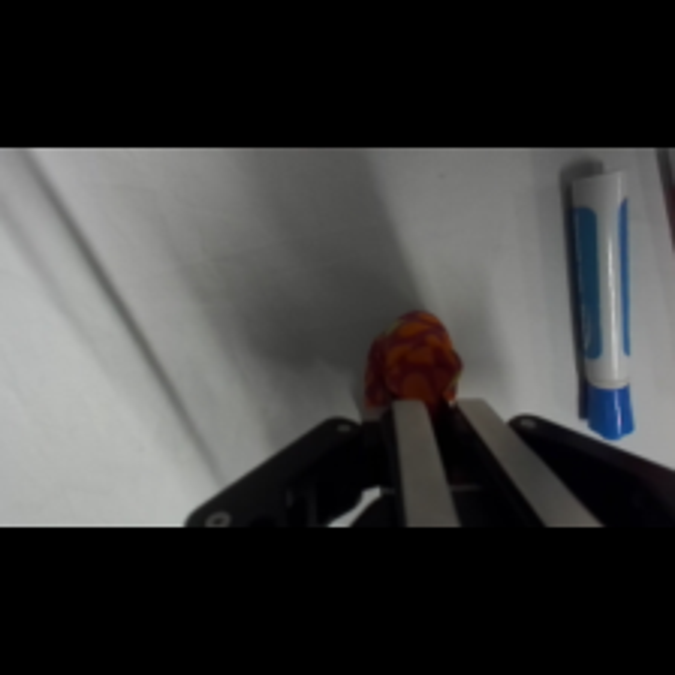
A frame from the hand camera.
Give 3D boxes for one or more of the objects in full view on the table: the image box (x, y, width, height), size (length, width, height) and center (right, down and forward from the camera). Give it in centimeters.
- blue and white marker: [573, 172, 63, 268]; [11.7, 1.8, 1.6]; [11.6, -0.9, 16.1] cm

